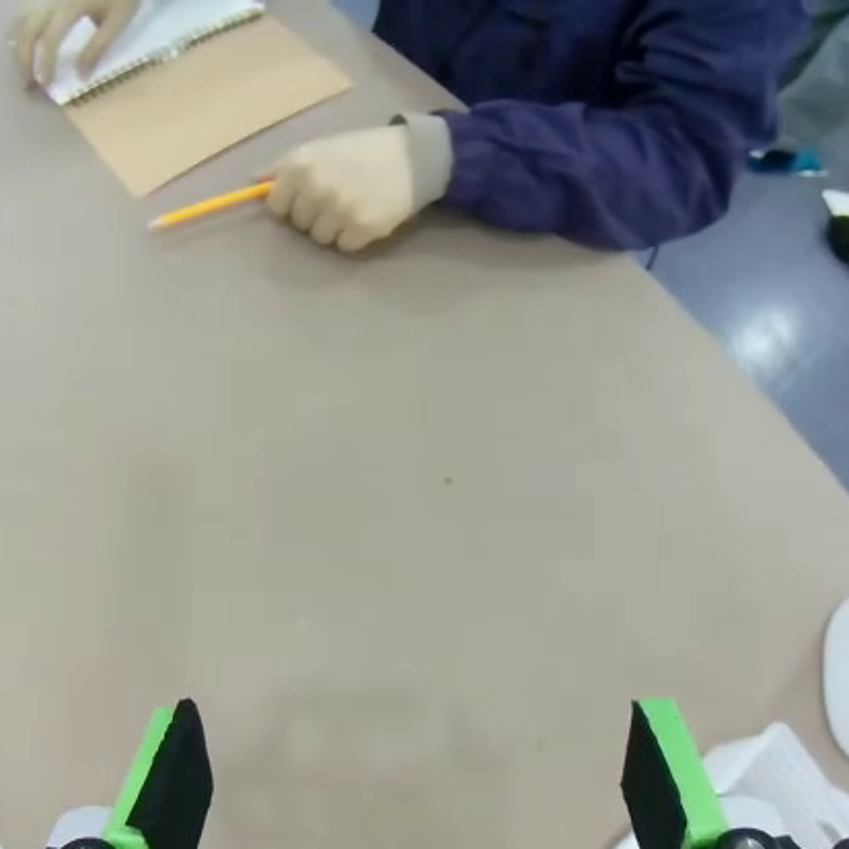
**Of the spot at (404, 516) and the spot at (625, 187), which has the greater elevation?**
The spot at (625, 187)

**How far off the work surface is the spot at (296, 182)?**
Roughly 57 mm

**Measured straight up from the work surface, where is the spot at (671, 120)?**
Roughly 72 mm

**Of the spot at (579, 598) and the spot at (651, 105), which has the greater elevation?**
The spot at (651, 105)

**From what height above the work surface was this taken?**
Roughly 434 mm

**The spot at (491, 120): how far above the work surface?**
Roughly 79 mm

